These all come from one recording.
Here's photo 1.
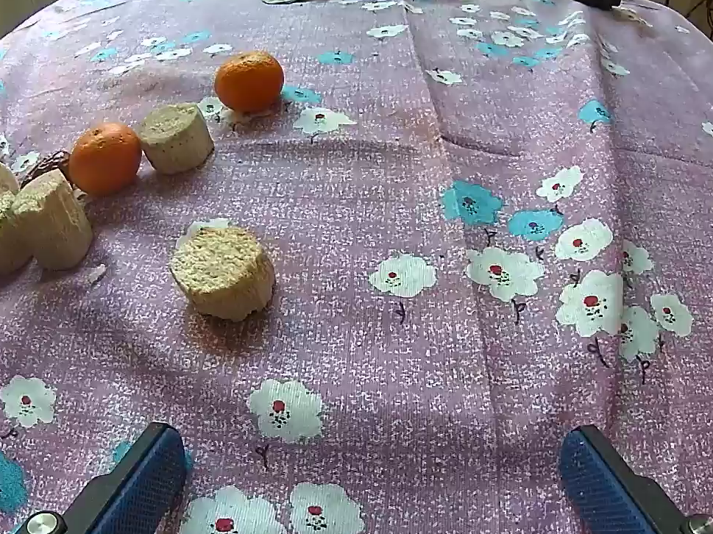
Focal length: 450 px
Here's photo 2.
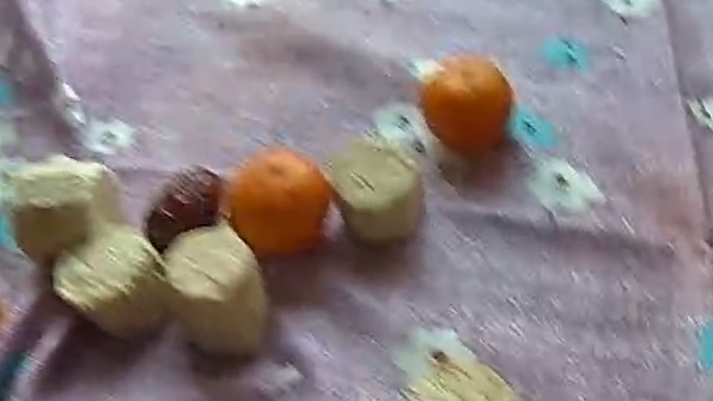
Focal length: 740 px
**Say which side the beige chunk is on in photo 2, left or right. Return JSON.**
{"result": "left"}

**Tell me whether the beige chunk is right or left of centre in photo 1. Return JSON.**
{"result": "left"}

